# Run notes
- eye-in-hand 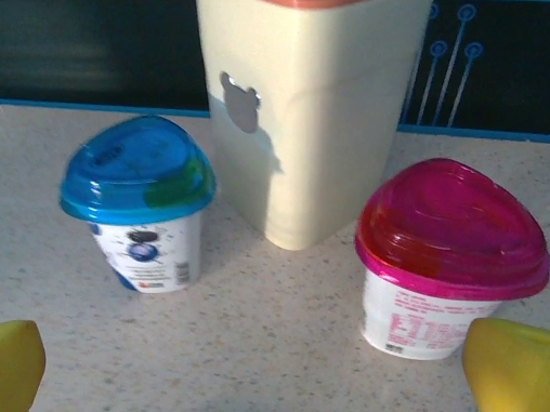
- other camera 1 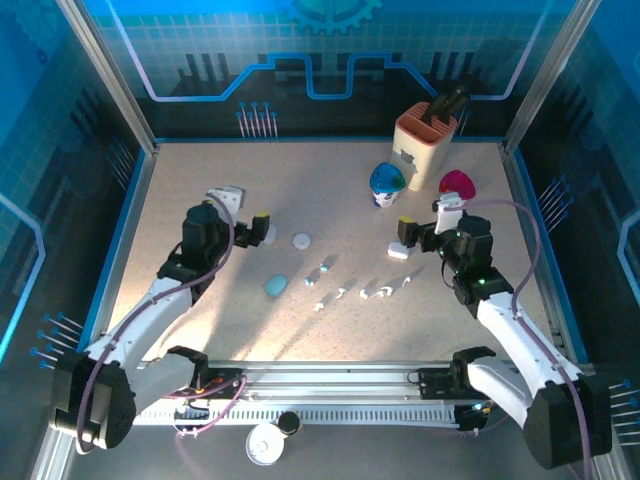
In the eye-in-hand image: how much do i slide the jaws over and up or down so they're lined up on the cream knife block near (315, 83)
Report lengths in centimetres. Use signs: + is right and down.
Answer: [3.9, -1.5]
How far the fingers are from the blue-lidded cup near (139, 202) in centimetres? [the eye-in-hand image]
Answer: 17.2
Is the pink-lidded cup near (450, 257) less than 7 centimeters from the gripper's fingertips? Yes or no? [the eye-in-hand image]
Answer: No.
